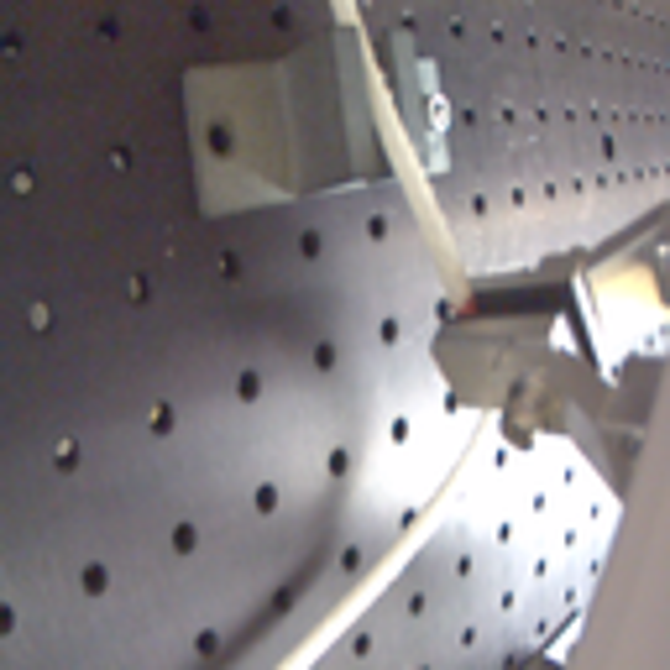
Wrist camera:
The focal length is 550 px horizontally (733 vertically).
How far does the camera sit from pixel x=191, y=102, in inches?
roughly 5.2 in
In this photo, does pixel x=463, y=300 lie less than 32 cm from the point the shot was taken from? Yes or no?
yes
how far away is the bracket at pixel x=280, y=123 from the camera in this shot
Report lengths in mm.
roughly 146 mm
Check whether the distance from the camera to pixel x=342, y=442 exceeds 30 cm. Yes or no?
no
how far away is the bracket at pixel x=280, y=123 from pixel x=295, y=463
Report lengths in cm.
roughly 7.2 cm
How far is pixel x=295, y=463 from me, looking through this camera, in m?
roughly 0.157 m
